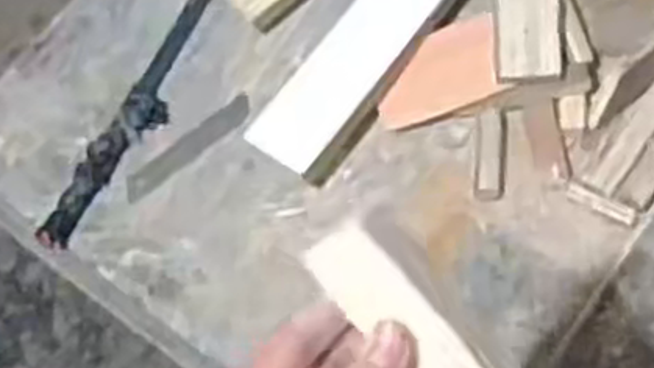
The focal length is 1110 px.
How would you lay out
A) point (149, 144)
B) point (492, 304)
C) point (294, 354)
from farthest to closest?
1. point (149, 144)
2. point (492, 304)
3. point (294, 354)

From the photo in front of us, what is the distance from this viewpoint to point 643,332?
0.61 meters

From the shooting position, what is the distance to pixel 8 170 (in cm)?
77.5

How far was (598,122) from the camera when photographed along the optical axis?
715mm

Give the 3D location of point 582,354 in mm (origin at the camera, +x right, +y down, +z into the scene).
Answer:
(143, 96, 616)

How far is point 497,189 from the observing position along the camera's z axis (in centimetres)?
71.5

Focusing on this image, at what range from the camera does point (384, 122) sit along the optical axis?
73.8 cm

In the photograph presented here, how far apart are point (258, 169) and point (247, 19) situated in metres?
0.11

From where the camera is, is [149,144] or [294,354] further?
[149,144]

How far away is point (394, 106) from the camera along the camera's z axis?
0.74 m

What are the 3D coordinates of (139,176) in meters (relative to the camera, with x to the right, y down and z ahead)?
(-0.125, -0.005, 0.758)

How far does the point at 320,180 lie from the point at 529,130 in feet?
0.46

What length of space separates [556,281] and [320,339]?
0.32 meters

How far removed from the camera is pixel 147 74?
2.558 ft

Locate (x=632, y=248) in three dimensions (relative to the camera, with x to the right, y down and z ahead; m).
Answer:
(0.178, 0.038, 0.638)

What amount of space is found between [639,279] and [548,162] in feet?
0.39

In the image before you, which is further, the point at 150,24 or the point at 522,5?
the point at 150,24

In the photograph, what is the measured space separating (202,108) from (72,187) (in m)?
0.10

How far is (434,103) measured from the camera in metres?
0.74

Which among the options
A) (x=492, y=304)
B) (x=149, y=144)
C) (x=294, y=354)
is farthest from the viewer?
(x=149, y=144)

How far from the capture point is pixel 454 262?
0.70 meters

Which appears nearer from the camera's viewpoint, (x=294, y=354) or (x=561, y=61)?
(x=294, y=354)

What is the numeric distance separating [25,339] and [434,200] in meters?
1.03
